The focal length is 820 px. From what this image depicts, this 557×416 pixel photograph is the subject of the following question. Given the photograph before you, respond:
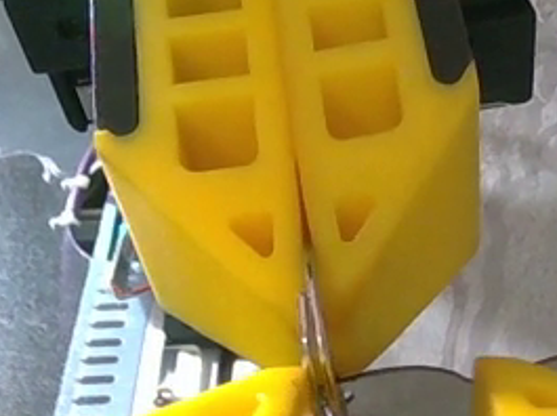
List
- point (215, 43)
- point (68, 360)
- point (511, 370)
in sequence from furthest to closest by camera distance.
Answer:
point (68, 360) > point (215, 43) > point (511, 370)

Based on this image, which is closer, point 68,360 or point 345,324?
point 345,324

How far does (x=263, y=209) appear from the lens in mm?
100

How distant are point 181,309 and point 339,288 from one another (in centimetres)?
2.7

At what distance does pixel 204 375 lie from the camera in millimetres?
451

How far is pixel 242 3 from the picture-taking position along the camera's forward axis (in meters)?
0.113

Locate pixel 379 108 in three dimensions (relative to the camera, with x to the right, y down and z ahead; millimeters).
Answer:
(13, -13, 109)

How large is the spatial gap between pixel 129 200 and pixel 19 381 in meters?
0.384

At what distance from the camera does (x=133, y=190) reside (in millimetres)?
104

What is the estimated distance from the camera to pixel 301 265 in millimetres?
98

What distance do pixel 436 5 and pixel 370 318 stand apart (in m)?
0.043

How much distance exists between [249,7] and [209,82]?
0.013 meters

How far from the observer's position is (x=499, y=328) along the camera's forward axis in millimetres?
448

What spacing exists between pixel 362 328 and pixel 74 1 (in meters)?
0.086

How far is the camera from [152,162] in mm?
104

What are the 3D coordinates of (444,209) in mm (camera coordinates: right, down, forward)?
(21, 0, 106)

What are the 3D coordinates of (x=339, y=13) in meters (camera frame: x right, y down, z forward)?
(0.008, -0.027, 0.111)

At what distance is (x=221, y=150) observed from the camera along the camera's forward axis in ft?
0.364

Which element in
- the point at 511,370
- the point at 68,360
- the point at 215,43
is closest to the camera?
the point at 511,370

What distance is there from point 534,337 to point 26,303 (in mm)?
282

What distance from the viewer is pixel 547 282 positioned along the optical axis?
18.17 inches

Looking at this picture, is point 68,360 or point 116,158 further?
point 68,360
